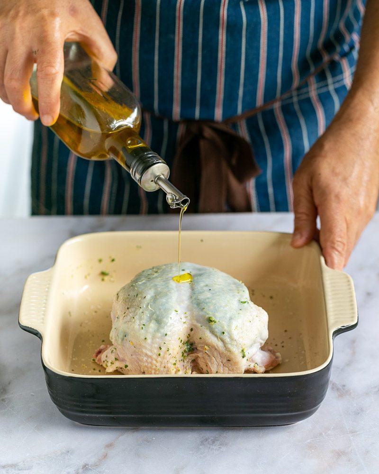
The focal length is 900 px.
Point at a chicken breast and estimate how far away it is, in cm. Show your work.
Pixel: (186, 325)
Opposite edges: (112, 322), (266, 328)
Size in the image = sqrt((266 - 112)^2 + (328 - 322)^2) = 154 px
Actual size: about 13.5 cm
Depth = focal length * actual size / size in the image = 900 * 13.5 / 154 = 78.9 cm
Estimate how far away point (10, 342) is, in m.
0.868
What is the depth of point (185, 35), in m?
0.985
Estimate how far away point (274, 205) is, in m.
1.121
